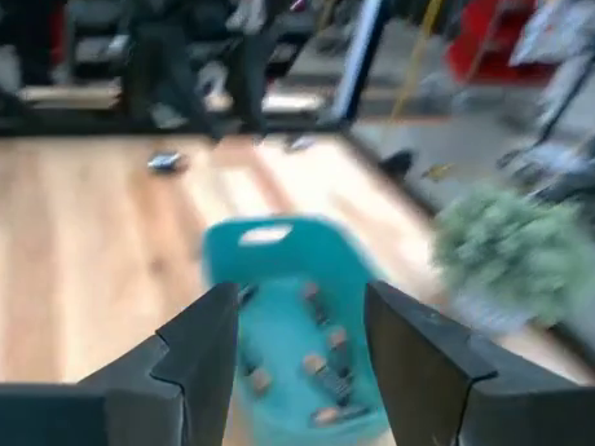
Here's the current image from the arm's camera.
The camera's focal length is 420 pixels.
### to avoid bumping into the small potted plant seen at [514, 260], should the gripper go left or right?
left

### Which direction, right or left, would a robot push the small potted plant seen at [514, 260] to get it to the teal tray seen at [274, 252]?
left

